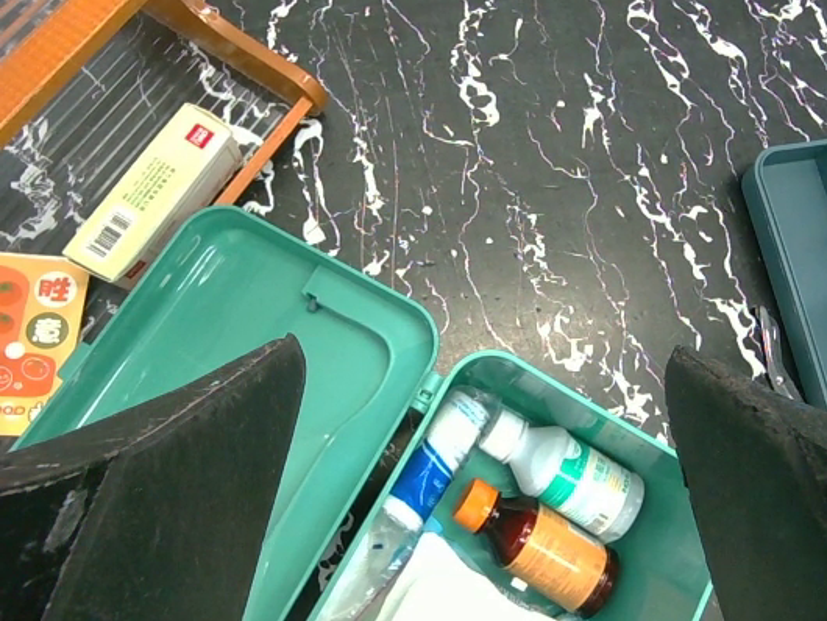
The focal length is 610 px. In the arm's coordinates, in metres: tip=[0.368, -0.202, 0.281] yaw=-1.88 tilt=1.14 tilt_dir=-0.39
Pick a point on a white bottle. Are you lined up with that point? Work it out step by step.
White bottle: at (559, 470)
Where the gripper would land if lowered straight down: (432, 397)
Gap right in the image ≈ 0.083 m
Gap up in the image ≈ -0.036 m
Image right, in the arm's axes = (cos(yaw), sin(yaw)) = (cos(-1.88), sin(-1.88)) = (-0.304, -0.953)
Image up, in the arm's axes = (-sin(yaw), cos(yaw)) = (0.953, -0.304)
Move = gap right × image right + gap up × image up = 0.083 × (-0.304, -0.953) + (-0.036) × (0.953, -0.304) = (-0.060, -0.068) m
Target = tip + move = (0.368, -0.202) + (-0.060, -0.068) = (0.308, -0.270) m
Distance to move = √((-0.060)² + (-0.068)²) = 0.091 m
Lined up (within 0.02 m)? 0.091 ≥ 0.02, so no
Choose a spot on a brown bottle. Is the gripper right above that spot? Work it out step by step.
Brown bottle: at (546, 551)
Where the gripper would land if lowered straight down: (432, 397)
Gap right in the image ≈ 0.075 m
Gap up in the image ≈ -0.080 m
Image right, in the arm's axes = (cos(yaw), sin(yaw)) = (cos(-1.88), sin(-1.88)) = (-0.304, -0.953)
Image up, in the arm's axes = (-sin(yaw), cos(yaw)) = (0.953, -0.304)
Move = gap right × image right + gap up × image up = 0.075 × (-0.304, -0.953) + (-0.080) × (0.953, -0.304) = (-0.099, -0.047) m
Target = tip + move = (0.368, -0.202) + (-0.099, -0.047) = (0.269, -0.249) m
Distance to move = √((-0.099)² + (-0.047)²) = 0.110 m
Lined up (within 0.02 m)? 0.110 ≥ 0.02, so no
